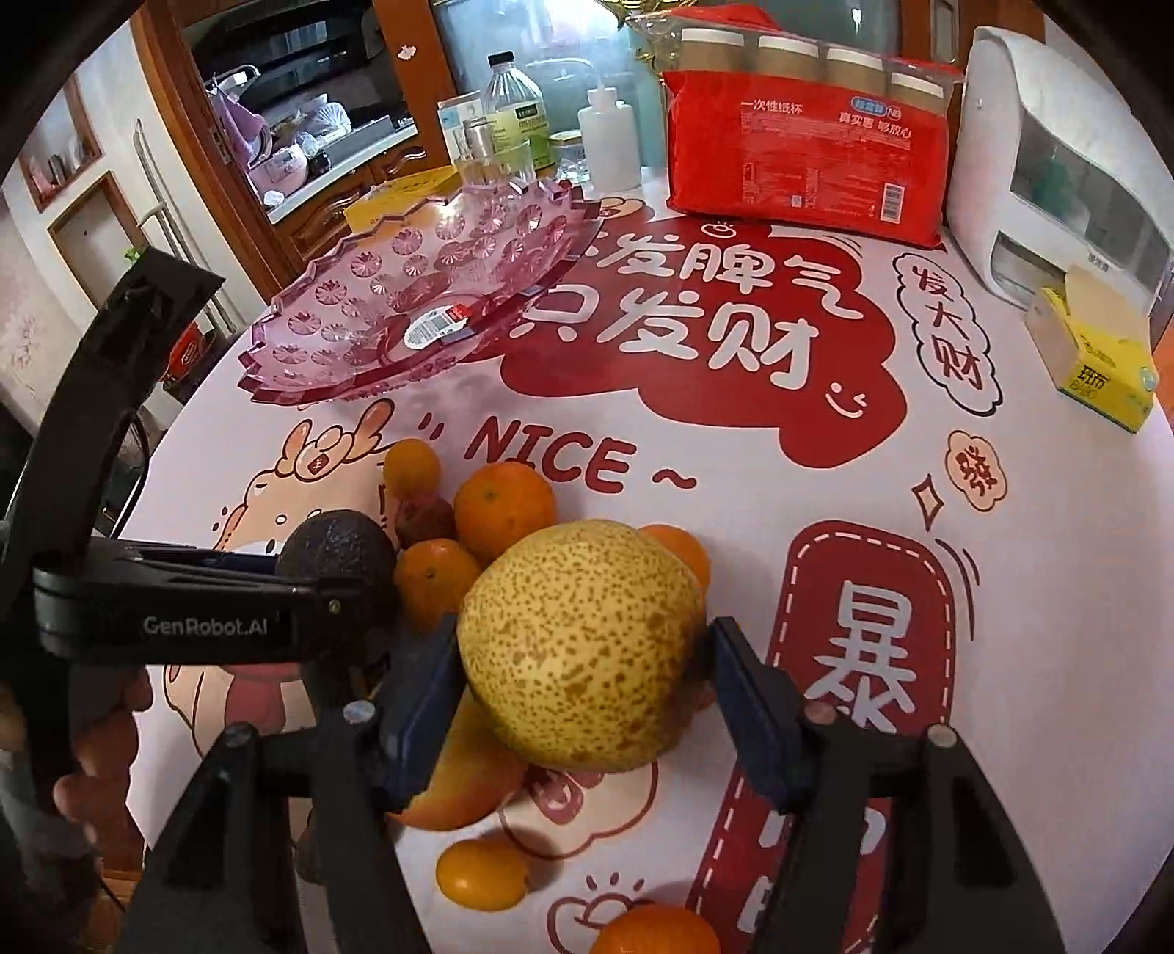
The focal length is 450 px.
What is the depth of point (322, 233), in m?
1.058
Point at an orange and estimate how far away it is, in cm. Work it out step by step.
Pixel: (507, 501)
Endpoints: (457, 532), (544, 479)
Size in pixels = sqrt((544 - 457)**2 + (532 - 479)**2) = 102 px
True size ~ 4.5 cm
Distance = focal length * true size / size in pixels = 450 * 4.5 / 102 = 19.9 cm
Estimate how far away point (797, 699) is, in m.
0.077
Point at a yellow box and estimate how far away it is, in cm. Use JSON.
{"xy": [401, 194], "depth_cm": 43.7}
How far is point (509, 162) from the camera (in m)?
0.430
